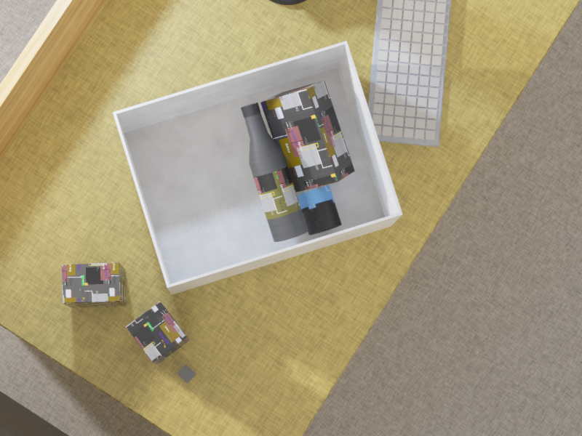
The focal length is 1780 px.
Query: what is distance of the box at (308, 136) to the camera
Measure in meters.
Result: The depth of the box at (308, 136) is 2.94 metres.
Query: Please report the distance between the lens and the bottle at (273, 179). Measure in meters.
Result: The distance from the camera to the bottle at (273, 179) is 2.94 metres.
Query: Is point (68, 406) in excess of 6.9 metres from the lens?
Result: Nope.
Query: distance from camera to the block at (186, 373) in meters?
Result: From where the picture was taken, the block at (186, 373) is about 3.06 metres away.
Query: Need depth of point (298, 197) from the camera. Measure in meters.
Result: The distance between the lens and point (298, 197) is 3.06 metres.
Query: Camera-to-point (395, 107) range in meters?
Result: In this image, the depth of point (395, 107) is roughly 3.11 metres.
